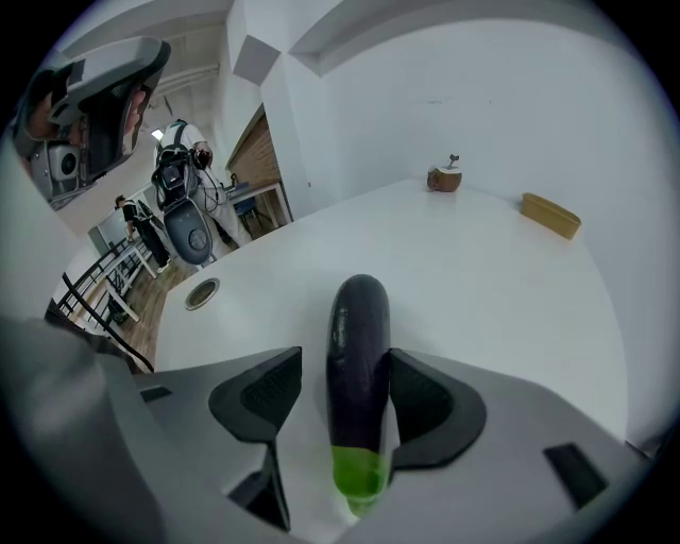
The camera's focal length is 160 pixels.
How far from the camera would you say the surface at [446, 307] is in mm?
Maybe 144 mm.
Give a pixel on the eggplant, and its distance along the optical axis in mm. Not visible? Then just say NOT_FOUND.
[358, 373], 91 mm
